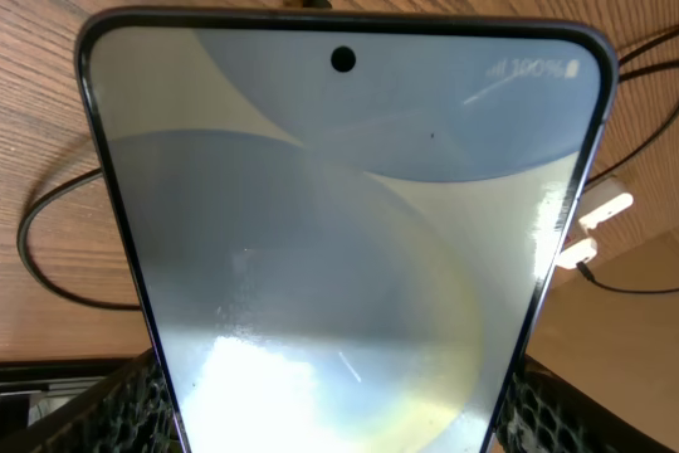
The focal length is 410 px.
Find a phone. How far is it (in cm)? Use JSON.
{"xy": [345, 151], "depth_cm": 6.1}
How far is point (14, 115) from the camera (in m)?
0.182
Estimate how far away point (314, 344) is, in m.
0.079
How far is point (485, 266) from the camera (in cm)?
7.0
